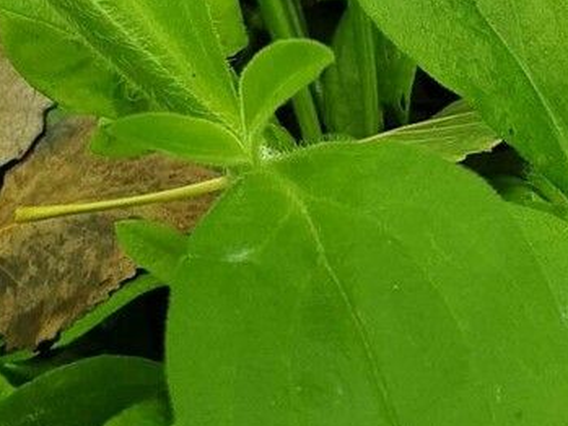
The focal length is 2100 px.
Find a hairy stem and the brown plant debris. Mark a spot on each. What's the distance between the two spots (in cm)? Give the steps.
Hairy stem: at (121, 202), depth ≈ 38.8 cm
Brown plant debris: at (75, 244), depth ≈ 41.5 cm
Difference in the image plane ≈ 1.5 cm
Depth difference = 41.5 − 38.8 = 2.7 cm
Distance = √(difference in the image plane² + depth difference²) = √(1.5² + 2.7²) = 3.1 cm
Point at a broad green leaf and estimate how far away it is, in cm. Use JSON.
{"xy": [383, 397], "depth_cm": 28.4}
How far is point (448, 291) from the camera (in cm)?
28.9
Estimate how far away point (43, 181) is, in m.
0.429
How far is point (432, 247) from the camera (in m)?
0.292
